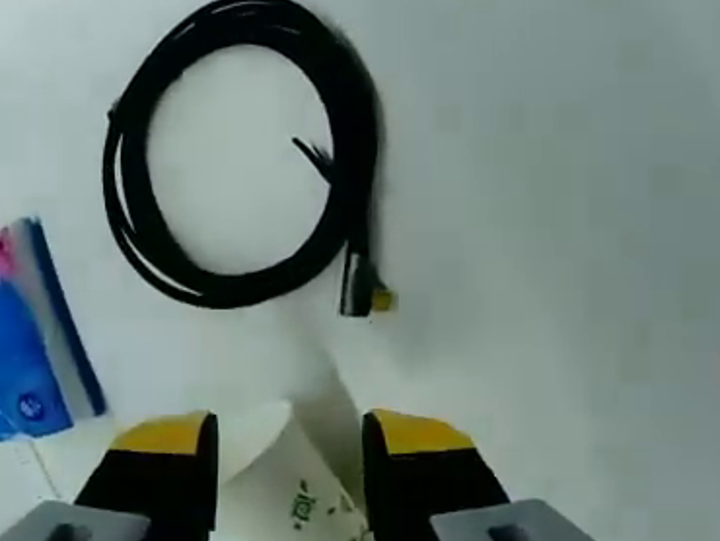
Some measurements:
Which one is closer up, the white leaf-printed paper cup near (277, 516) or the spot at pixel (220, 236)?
The white leaf-printed paper cup near (277, 516).
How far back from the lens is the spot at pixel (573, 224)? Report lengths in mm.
142 millimetres.
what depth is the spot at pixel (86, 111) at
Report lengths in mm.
188 millimetres.
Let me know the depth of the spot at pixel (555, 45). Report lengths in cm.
13.3 centimetres.
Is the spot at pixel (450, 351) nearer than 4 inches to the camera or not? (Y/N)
N.
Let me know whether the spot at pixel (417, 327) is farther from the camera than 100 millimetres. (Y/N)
Y.
